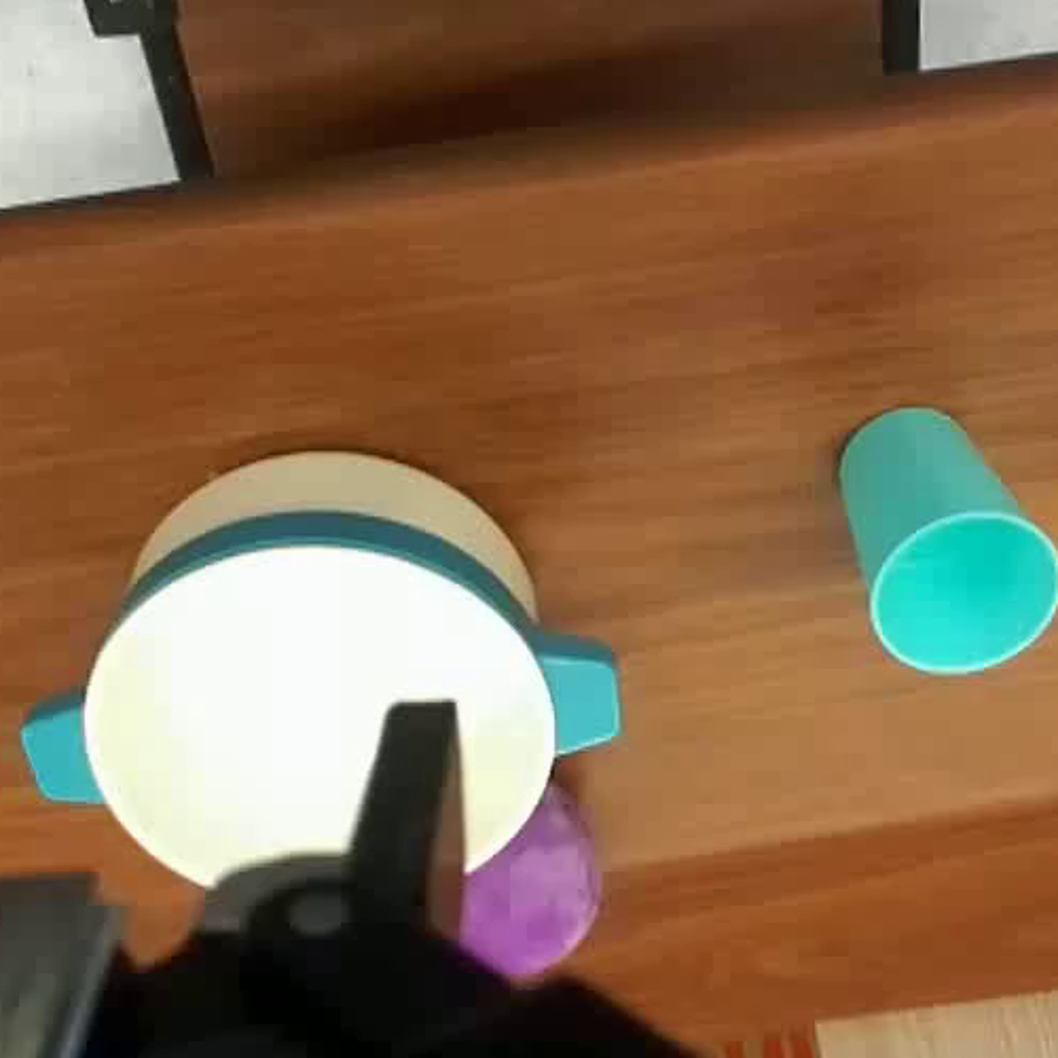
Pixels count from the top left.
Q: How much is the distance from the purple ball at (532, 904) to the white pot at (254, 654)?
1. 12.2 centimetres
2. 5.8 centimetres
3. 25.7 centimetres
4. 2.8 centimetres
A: 1
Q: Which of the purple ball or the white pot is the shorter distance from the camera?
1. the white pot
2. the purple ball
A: 1
